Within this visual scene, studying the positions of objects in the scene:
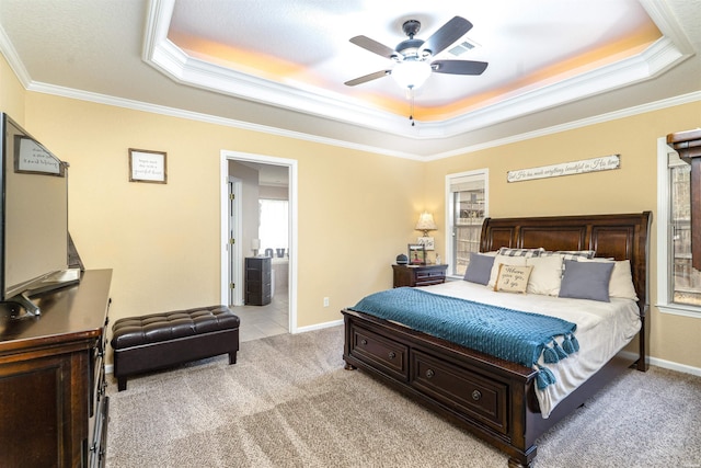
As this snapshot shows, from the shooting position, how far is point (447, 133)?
14.4 feet

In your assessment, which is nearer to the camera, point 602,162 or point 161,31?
point 161,31

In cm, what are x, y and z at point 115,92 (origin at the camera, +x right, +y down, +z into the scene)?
(-208, -125, 299)

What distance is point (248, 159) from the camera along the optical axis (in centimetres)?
387

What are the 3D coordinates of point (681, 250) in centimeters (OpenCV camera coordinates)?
(308, 15, 314)

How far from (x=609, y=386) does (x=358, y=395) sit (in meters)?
2.09

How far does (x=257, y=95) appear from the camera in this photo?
3186 mm

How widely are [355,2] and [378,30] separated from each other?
384 millimetres

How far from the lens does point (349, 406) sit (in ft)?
8.17

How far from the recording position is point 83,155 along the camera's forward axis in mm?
3002

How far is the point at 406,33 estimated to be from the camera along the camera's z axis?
2557 mm

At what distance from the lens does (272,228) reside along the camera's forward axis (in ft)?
26.8

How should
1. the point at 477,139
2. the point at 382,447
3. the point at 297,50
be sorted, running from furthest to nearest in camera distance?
the point at 477,139, the point at 297,50, the point at 382,447

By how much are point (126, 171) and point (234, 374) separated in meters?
2.15

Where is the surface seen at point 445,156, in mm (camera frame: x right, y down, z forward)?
(1457, -1196, 5195)

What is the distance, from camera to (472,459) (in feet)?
6.31

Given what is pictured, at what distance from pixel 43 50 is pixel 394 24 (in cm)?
246

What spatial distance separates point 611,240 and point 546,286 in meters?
0.85

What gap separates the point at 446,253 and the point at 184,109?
12.9 ft

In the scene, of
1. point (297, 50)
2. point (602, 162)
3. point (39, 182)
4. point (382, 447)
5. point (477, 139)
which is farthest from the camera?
point (477, 139)

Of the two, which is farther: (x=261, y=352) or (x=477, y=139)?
(x=477, y=139)

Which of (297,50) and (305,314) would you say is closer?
(297,50)

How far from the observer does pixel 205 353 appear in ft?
9.96
